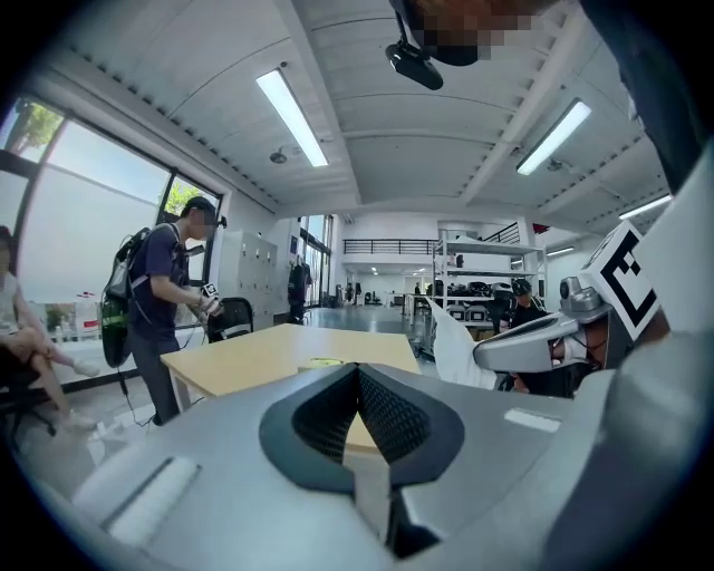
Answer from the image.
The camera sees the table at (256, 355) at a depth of 0.6 m.
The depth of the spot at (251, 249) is 2.2 m.
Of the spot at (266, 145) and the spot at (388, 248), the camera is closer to the spot at (266, 145).
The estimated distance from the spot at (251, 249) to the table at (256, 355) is 2.1 m.
